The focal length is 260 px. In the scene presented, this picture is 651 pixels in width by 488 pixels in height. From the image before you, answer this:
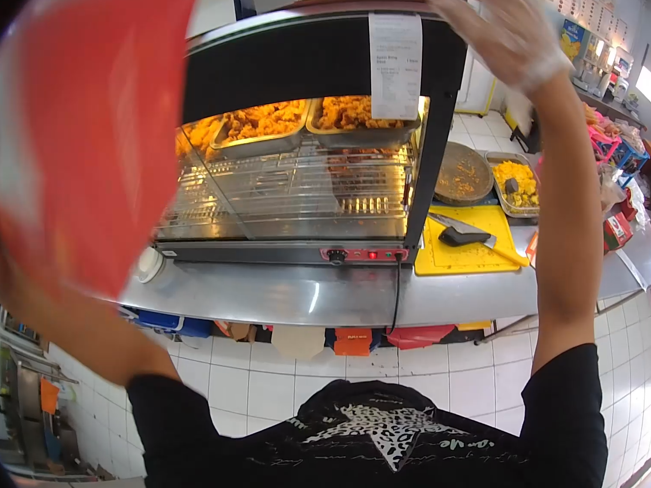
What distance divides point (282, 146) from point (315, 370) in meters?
1.287

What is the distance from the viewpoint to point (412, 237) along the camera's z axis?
602 millimetres

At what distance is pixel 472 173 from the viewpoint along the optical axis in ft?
2.673

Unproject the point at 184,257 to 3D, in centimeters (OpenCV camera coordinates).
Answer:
(-53.0, 4.6, 88.3)

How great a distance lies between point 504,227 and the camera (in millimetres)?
728

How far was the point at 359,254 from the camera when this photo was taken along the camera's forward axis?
2.326ft

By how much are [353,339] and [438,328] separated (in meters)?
0.432

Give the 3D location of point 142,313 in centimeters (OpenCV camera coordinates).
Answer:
(-102.5, 37.5, 116.7)

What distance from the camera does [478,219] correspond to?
0.774m

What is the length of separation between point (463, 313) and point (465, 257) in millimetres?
170

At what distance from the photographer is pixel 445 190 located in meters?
0.794

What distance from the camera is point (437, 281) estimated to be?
71.2 cm

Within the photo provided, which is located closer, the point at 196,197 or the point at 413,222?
the point at 413,222

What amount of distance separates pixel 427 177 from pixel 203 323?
141.7cm

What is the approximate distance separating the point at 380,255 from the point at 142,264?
895mm

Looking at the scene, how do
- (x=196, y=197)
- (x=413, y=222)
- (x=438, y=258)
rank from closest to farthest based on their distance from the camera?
(x=413, y=222) < (x=438, y=258) < (x=196, y=197)

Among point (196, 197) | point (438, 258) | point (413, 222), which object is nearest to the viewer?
point (413, 222)

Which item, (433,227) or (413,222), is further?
(433,227)

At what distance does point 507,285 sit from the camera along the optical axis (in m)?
0.668

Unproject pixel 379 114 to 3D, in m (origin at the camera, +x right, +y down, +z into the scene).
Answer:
(0.063, -0.160, 0.290)

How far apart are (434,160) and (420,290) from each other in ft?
1.488

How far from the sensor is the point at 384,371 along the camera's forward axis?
1.344 m
